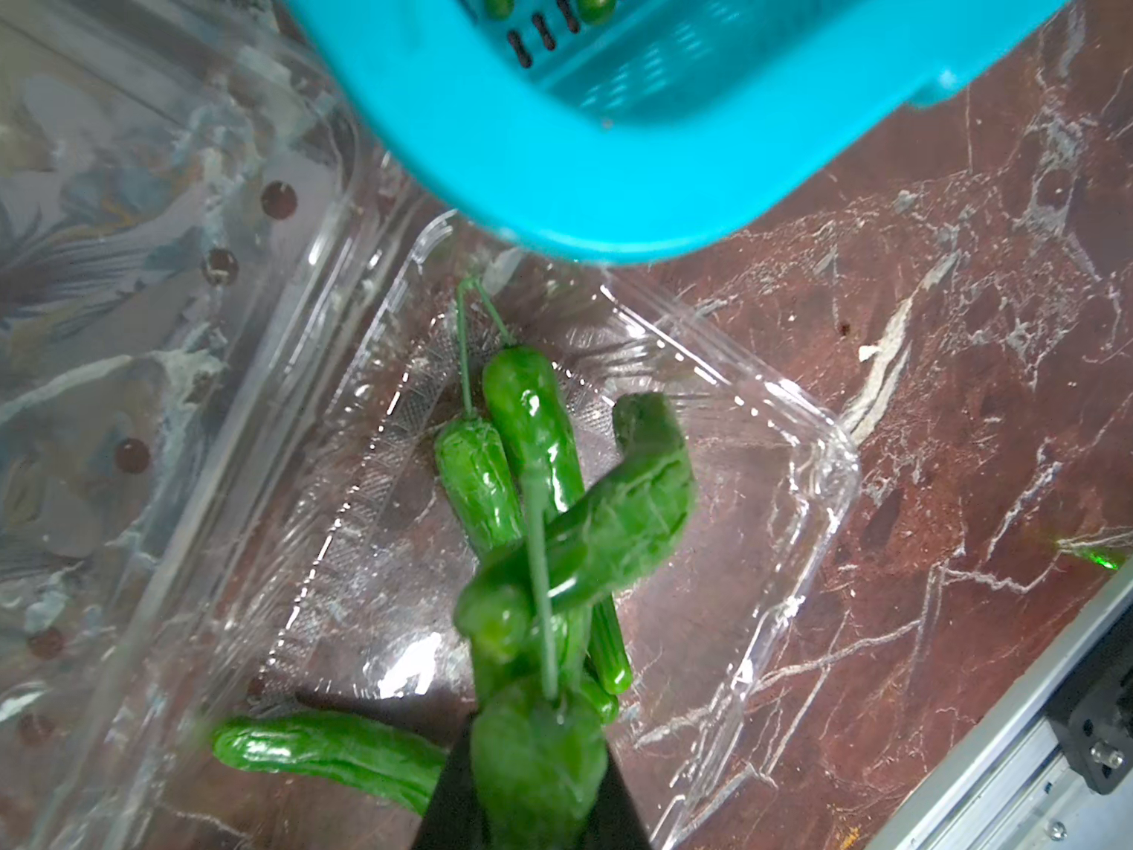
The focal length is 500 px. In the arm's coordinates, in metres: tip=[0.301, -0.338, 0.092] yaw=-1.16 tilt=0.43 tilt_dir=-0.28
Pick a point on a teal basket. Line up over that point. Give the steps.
Teal basket: pixel (620, 137)
Where the gripper would land: (463, 574)
Error right in the image ≈ 0.000 m
Error up in the image ≈ 0.086 m
Image right, in the arm's axes = (cos(yaw), sin(yaw)) = (cos(-1.16), sin(-1.16)) = (0.399, -0.917)
Image up, in the arm's axes = (-sin(yaw), cos(yaw)) = (0.917, 0.399)
Move = error right × image right + error up × image up = 0.000 × (0.399, -0.917) + 0.086 × (0.917, 0.399) = (0.079, 0.034) m
Target = tip + move = (0.301, -0.338) + (0.079, 0.034) = (0.380, -0.304) m
Length of the move = √(0.079² + 0.034²) = 0.086 m
Already lined up (within 0.02 m)? 0.086 ≥ 0.02, so no
